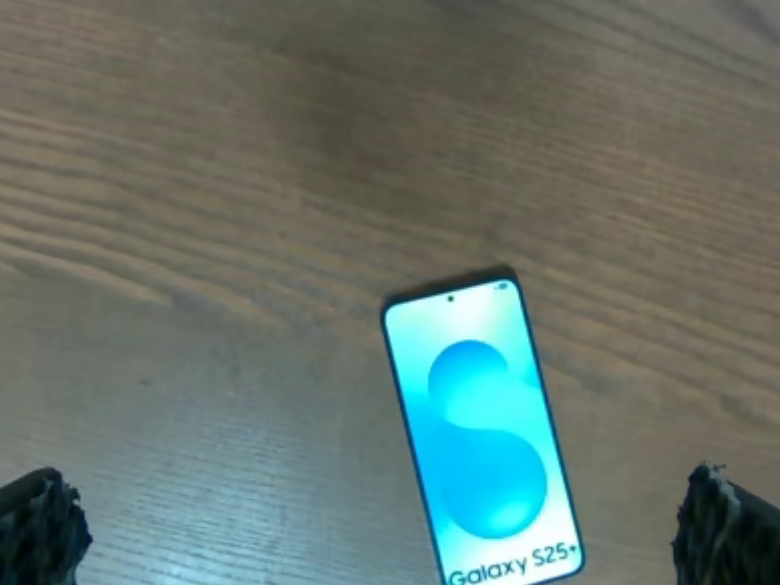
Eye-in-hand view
1. Estimate how much forward motion is left before the fingertips come level with the phone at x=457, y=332.
Still 219 millimetres.
2. Is the phone right of the gripper or left of it?
Right, no doubt.
